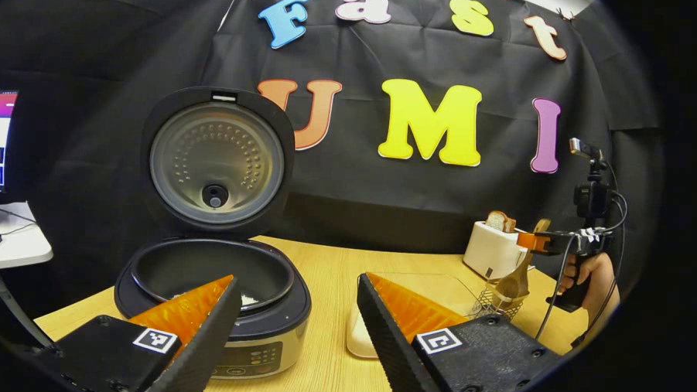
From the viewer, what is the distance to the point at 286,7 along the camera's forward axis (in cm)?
78.2

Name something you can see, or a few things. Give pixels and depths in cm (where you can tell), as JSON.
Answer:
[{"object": "wire chopstick holder", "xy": [503, 301]}, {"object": "round rice cooker", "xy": [263, 355], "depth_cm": 17.1}, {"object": "pale wood worktop", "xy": [339, 375]}]

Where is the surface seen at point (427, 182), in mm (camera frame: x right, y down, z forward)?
(249, -45, 748)

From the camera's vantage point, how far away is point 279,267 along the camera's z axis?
0.298 m

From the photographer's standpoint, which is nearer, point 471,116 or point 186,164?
point 186,164

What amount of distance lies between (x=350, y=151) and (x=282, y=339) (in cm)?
67.1

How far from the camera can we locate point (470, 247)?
70.1cm

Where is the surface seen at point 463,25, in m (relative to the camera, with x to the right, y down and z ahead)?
(0.478, -0.691, 0.639)

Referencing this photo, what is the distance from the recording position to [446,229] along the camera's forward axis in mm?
775

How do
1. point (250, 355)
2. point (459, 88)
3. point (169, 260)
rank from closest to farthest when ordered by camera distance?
point (250, 355) < point (169, 260) < point (459, 88)

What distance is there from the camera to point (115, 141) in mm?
543

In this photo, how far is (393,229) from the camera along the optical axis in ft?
2.613

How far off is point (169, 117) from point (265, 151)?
0.143 m

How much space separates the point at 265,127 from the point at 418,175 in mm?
558

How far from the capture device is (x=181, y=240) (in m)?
0.277

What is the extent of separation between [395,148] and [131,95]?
0.950 meters

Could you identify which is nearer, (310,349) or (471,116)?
(310,349)

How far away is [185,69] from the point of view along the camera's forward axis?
2.347 feet
